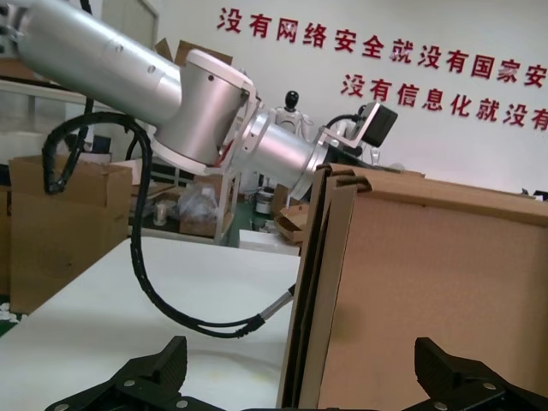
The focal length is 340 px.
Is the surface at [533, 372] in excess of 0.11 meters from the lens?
Yes

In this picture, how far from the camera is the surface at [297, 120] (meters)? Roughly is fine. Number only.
3.5

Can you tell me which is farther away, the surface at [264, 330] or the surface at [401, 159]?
surface at [401, 159]

